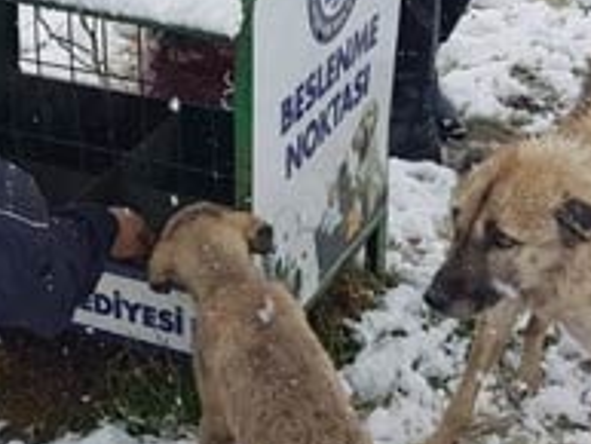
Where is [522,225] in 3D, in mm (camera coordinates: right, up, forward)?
(647, -9, 4386)

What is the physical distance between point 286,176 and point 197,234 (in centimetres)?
51

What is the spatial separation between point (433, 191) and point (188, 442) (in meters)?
2.05

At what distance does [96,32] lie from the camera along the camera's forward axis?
524cm

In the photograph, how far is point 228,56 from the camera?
5.10m

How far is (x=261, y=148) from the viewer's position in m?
4.43

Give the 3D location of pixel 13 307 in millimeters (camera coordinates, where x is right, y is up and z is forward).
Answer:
(-646, -199, 3275)

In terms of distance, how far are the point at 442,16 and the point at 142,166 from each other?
215 centimetres

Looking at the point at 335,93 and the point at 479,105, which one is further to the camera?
the point at 479,105

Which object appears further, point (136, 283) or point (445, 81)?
point (445, 81)

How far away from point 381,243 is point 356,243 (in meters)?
0.30

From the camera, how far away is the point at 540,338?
5170 millimetres

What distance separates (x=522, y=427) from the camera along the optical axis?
199 inches

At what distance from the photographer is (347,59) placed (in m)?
5.02

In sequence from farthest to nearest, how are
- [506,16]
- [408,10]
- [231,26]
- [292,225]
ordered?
[506,16], [408,10], [292,225], [231,26]

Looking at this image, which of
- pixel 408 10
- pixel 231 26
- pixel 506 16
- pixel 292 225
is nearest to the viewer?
pixel 231 26

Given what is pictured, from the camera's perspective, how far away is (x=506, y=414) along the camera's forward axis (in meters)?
5.11

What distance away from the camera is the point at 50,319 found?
11.5ft

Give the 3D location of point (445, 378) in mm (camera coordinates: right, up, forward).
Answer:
(514, -548, 5224)

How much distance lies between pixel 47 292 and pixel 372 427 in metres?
1.81

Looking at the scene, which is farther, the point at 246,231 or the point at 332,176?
the point at 332,176

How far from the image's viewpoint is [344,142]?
5155mm

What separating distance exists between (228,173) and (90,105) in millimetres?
618
